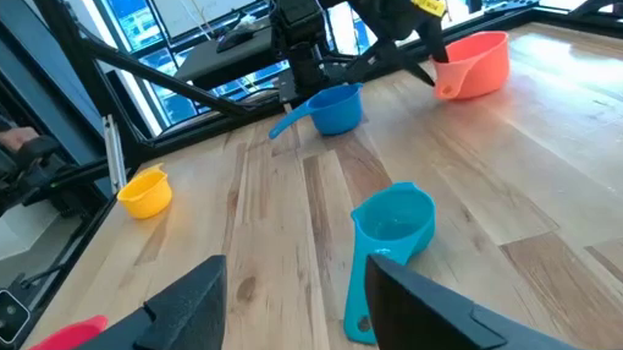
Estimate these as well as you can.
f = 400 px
Lateral shift needed to align the end effector with the blue plastic cup at <335, 108>? No need to be exact. Say it as you would aloud. Answer: Right eight centimetres
What distance along the pointing axis separates the jaws from the blue plastic cup at <335, 108>? No need to be exact. Say it as you would aloud. Answer: Forty-four centimetres
